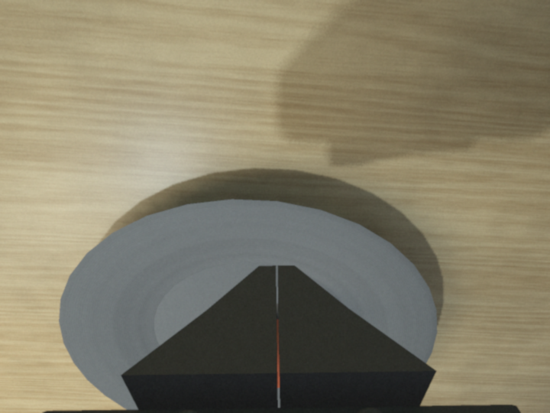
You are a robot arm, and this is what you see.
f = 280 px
> quick check: point 24,43 left or right of the tool tip
Left
> Robot self-check: advance 100 mm in gripper direction; still short of point 24,43? Write 1 for yes and 0 for no.
0
> how far in front of the tool tip is the plate at 211,258, along the approach
No need to be exact.
57 mm
